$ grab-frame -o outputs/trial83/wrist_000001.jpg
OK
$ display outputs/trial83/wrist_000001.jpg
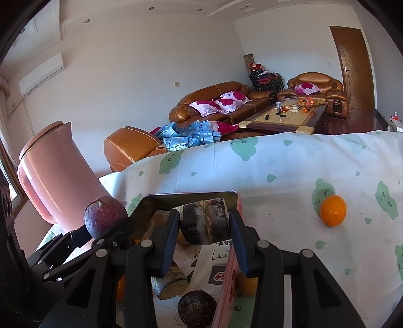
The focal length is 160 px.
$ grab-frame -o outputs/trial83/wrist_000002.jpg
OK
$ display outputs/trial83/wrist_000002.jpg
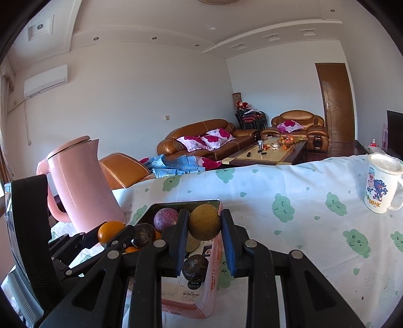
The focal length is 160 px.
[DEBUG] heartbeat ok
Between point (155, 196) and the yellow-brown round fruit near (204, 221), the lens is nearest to the yellow-brown round fruit near (204, 221).
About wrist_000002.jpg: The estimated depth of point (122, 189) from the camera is 42.4 centimetres.
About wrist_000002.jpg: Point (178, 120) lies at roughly 296.6 centimetres from the camera.
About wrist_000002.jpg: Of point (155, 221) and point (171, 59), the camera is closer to point (155, 221).
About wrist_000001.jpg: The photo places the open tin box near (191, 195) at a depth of 20.3 centimetres.
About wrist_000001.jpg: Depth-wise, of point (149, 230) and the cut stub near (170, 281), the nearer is the cut stub near (170, 281).
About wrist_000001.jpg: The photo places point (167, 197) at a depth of 21.8 centimetres.
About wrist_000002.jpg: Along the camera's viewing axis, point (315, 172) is 27.6 centimetres out.
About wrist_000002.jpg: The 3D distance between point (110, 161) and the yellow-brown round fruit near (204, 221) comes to 140.5 centimetres.
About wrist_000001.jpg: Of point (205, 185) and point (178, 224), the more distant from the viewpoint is point (205, 185).
